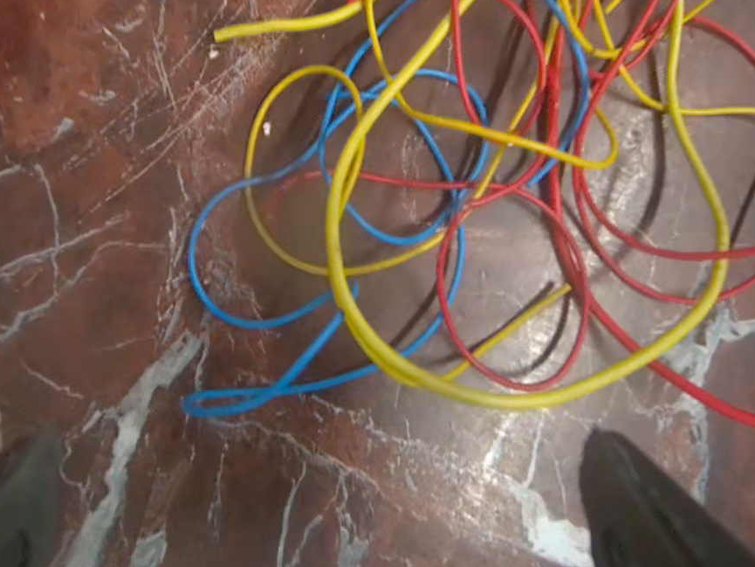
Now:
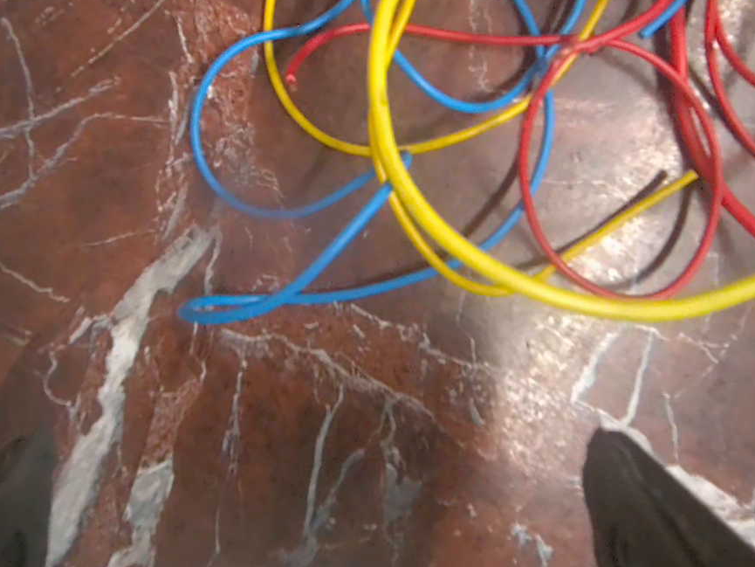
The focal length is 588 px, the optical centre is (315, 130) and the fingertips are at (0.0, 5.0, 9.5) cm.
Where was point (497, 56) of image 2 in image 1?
[423, 195]
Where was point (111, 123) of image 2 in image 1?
[121, 249]
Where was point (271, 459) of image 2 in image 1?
[247, 527]
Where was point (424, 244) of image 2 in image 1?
[367, 348]
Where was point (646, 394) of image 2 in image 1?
[541, 461]
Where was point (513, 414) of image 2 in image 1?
[439, 482]
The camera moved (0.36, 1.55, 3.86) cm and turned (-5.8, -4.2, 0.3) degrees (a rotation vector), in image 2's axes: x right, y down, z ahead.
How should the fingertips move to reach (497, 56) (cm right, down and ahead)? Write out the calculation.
In image 1: (423, 195)
Lens distortion: small, but non-square pixels can throw off triangulation
Depth by eye ≈ 12.9 cm
Right of the camera = (x − centre x) × depth / focal length = (497 − 315) × 12.9 / 588 = 4.0 cm
Down from the camera = (y − centre y) × depth / focal length = (56 − 130) × 12.9 / 588 = -1.6 cm
From the fingertips = (right, down, depth) − fingertips = (4.0, -1.6, 12.9) − (0.0, 5.0, 9.5) = (4.0, -6.6, 3.4) cm
Between the fingers? no
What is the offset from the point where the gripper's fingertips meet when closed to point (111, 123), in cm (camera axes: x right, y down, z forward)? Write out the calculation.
In image 1: (121, 249)
Lens distortion: small, but non-square pixels can throw off triangulation
Depth by eye ≈ 12.7 cm
Right of the camera = (x − centre x) × depth / focal length = (111 − 315) × 12.7 / 588 = -4.4 cm
Down from the camera = (y − centre y) × depth / focal length = (123 − 130) × 12.7 / 588 = -0.2 cm
From the fingertips = (right, down, depth) − fingertips = (-4.4, -0.2, 12.7) − (0.0, 5.0, 9.5) = (-4.4, -5.2, 3.2) cm
Between the fingers? no
